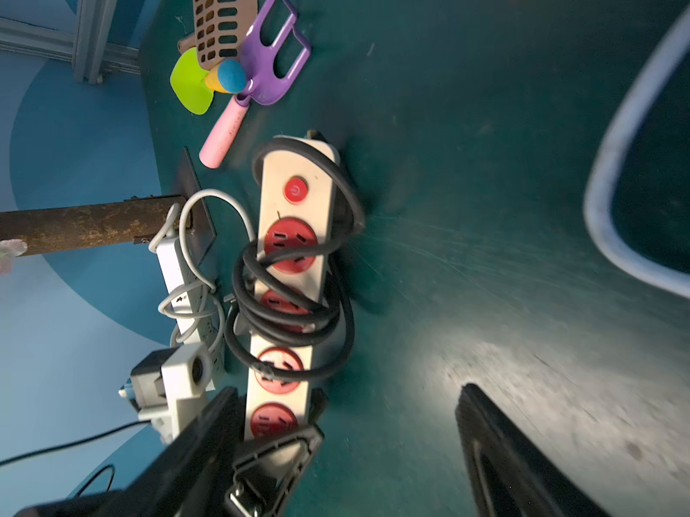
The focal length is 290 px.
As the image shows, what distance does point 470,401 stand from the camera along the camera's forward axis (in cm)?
8.2

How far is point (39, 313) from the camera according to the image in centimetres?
49.6

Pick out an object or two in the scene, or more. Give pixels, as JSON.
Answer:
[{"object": "black cord", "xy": [286, 308]}]

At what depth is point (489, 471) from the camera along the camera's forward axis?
0.251ft

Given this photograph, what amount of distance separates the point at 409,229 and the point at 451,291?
4.4 cm

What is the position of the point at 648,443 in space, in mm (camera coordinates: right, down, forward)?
(128, 73, 127)

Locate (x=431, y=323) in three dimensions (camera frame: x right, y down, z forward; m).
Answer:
(0.056, 0.038, 0.190)

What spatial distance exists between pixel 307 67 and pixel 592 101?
0.19 metres

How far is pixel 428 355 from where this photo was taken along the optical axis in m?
0.20

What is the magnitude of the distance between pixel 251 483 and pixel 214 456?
0.538 feet

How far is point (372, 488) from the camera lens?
0.26 meters

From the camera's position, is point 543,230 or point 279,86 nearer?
point 543,230

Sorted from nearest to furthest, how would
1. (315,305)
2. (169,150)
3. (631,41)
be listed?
(631,41), (315,305), (169,150)

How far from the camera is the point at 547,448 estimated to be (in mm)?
156

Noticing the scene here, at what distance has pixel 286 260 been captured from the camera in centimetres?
18.6

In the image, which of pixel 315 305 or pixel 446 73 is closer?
pixel 446 73

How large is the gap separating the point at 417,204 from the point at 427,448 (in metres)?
0.16

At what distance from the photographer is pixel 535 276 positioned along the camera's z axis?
0.14 meters
